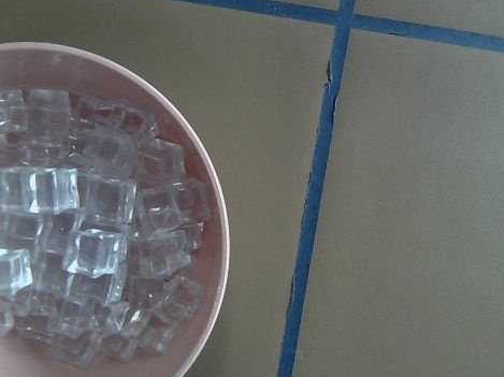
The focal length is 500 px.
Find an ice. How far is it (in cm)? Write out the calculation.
Position in the image: (6, 104)
Edges: (5, 90), (9, 131)
Size in pixels = sqrt((9 - 5)^2 + (131 - 90)^2) = 41 px
Actual size: about 2.3 cm
Distance from the camera = focal length * actual size / size in pixels = 500 * 2.3 / 41 = 28.0 cm
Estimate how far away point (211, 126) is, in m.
0.342
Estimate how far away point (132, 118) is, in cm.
29.1
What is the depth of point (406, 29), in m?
0.338
